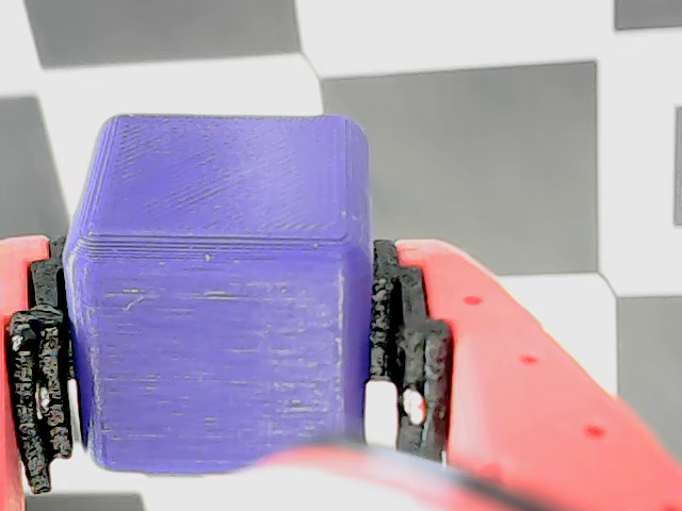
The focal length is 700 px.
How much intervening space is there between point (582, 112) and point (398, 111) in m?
0.048

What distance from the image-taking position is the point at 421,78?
181 mm

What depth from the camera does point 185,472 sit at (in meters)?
0.106

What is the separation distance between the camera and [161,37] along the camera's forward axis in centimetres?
18.3

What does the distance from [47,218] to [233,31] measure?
0.083 m

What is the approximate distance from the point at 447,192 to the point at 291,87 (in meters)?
0.051

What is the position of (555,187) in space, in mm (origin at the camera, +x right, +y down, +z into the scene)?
(52, -18, 189)

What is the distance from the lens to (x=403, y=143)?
18.8cm

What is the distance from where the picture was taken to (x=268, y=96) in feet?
0.613

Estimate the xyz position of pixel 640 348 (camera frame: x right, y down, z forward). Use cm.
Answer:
(8.3, 2.9, 20.6)

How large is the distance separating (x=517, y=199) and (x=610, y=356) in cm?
5.9

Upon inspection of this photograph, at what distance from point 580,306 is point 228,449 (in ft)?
0.425

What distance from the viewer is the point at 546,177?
0.188 meters

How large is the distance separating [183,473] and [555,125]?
0.421ft

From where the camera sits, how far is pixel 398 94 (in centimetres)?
18.3

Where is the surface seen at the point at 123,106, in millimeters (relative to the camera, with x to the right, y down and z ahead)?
(-68, -41, 191)

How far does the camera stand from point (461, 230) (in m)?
0.196

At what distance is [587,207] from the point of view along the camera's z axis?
190 mm
